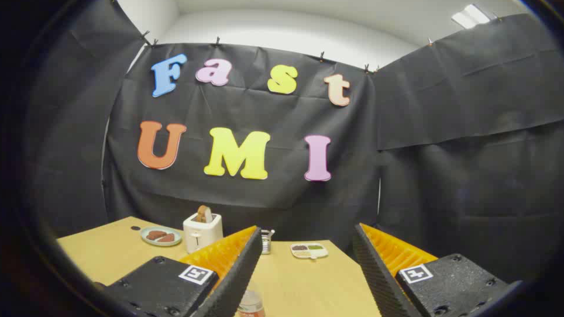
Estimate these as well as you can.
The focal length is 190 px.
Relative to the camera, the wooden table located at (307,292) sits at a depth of 410 millimetres.
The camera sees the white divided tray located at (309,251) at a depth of 696 millimetres.
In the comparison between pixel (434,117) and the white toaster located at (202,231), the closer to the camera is the white toaster located at (202,231).
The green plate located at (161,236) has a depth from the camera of 645 millimetres.
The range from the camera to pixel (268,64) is 1178 millimetres.
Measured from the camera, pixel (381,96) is 1138 millimetres away.
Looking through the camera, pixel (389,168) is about 1000 millimetres away.
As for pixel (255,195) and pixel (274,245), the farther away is pixel (255,195).
